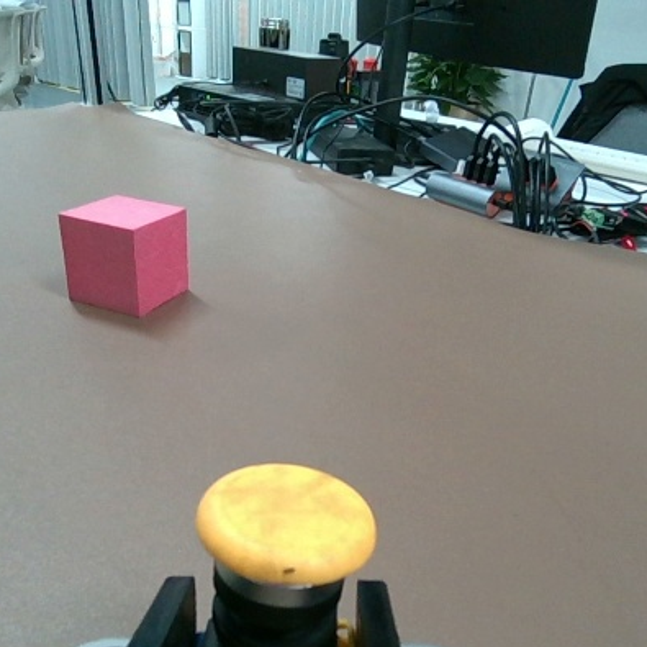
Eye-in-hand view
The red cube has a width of 0.080 meters.
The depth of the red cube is 0.393 meters.
